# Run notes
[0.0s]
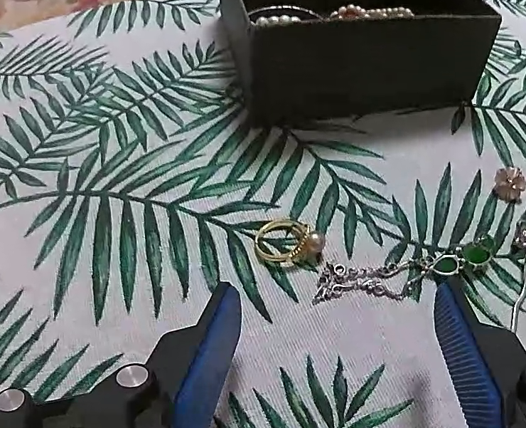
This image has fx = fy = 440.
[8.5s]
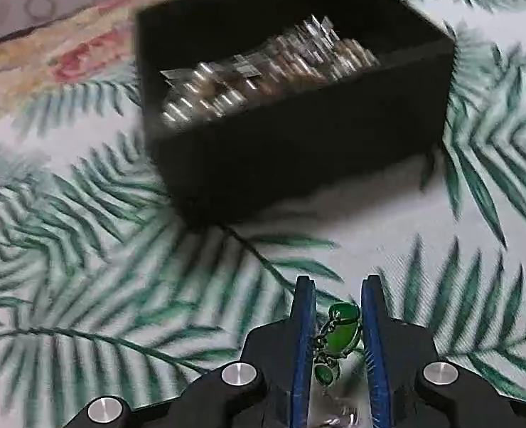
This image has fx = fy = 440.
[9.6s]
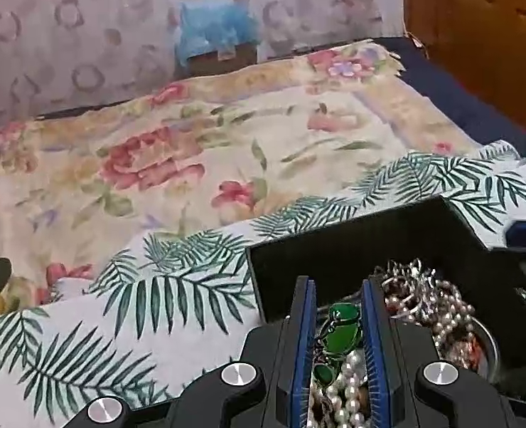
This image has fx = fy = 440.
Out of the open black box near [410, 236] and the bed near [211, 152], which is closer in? Should be the open black box.
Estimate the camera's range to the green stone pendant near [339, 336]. Depth: 23.6 cm.
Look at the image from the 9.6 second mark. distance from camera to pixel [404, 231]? 26.6 cm, roughly.
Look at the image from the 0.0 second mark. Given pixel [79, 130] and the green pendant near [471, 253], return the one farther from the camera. Pixel [79, 130], by depth.
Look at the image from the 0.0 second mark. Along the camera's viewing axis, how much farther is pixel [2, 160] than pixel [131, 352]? by 5.8 cm
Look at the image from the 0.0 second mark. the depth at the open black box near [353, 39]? That's 17.5 cm.
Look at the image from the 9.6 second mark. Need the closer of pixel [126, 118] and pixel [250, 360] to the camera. Going with pixel [250, 360].
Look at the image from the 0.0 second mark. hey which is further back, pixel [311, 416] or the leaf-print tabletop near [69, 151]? My answer is the leaf-print tabletop near [69, 151].
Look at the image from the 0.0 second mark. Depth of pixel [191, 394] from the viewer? The camera is 8.2 cm from pixel [191, 394].
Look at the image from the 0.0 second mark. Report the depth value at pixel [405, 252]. Approximately 16.5 cm.
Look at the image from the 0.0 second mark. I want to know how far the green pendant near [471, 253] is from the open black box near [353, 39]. 10.3 cm
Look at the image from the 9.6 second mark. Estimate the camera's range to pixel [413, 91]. Maybe 112.3 cm.
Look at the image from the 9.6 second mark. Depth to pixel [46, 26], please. Somewhere near 167.0 cm.
